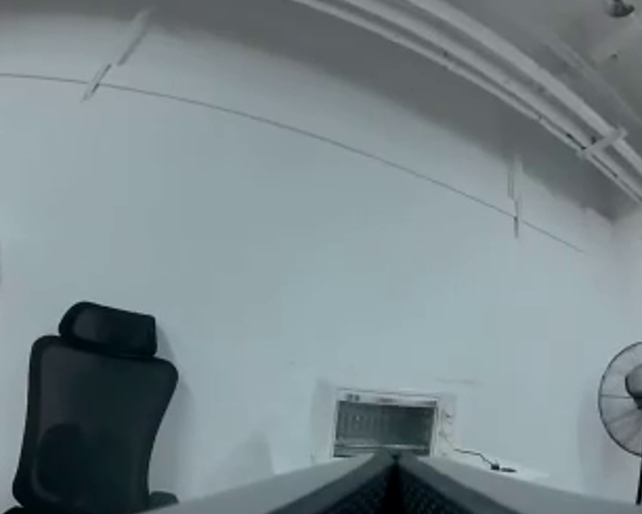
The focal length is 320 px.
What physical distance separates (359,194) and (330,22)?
4.325ft

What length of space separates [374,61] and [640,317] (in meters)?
2.815

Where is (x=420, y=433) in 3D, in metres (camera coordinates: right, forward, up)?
(0.287, 0.826, -0.533)

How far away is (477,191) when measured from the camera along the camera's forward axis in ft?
5.825

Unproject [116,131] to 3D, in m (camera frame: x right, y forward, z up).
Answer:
(-0.940, 1.357, 0.583)

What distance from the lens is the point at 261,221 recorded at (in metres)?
1.389

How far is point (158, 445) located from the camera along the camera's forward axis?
1037 millimetres

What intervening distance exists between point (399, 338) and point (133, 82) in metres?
1.800

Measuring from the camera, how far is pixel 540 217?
1.888 m

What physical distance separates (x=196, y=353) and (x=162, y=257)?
40.2 cm

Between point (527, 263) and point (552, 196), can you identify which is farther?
point (552, 196)

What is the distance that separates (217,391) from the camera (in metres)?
1.149

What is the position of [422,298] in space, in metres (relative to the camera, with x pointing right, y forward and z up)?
(0.490, 1.463, -0.200)

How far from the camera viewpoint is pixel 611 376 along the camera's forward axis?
1.396 m

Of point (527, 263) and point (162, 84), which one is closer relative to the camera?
point (162, 84)

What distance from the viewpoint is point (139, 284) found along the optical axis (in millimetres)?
1200

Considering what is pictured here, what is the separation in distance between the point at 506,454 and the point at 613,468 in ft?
4.459

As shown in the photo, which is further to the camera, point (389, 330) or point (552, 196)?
point (552, 196)

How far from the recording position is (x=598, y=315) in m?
1.808

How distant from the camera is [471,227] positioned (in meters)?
1.676

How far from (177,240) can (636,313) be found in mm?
3192
